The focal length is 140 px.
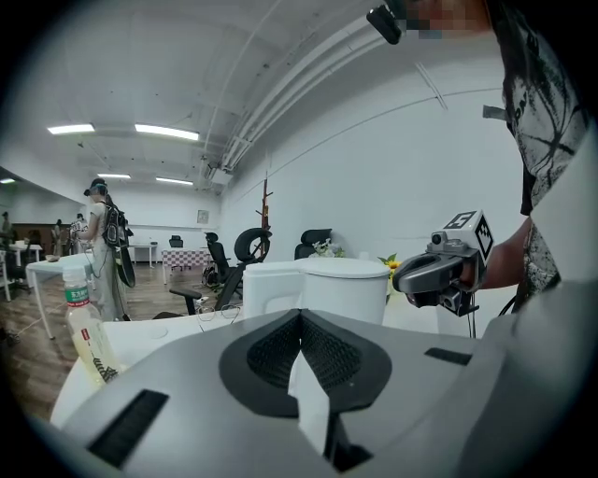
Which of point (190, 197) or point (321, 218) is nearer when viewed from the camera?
point (321, 218)

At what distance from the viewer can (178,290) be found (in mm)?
801

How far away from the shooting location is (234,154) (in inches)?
106.15

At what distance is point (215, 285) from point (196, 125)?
3.702 meters

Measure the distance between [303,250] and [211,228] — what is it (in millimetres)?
5266

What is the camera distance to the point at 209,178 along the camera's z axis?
12.368 feet

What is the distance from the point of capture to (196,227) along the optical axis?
485.5 centimetres

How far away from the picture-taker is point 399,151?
84.3 centimetres

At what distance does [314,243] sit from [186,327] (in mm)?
1159

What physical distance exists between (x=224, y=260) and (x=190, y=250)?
4.928 ft

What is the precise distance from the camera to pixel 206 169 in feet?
11.771

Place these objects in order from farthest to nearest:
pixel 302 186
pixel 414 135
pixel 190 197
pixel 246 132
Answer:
pixel 190 197 → pixel 246 132 → pixel 302 186 → pixel 414 135

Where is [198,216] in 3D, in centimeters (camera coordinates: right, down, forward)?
(-395.9, -99.3, 488.9)

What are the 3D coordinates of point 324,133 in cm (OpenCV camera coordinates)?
(30.9, -127.6, 141.2)

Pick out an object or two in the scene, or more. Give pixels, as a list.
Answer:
- kettle [321, 286]

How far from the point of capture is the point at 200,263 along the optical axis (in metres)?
3.107

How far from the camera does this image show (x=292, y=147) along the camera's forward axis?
1.866 m

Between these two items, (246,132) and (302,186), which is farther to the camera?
(246,132)
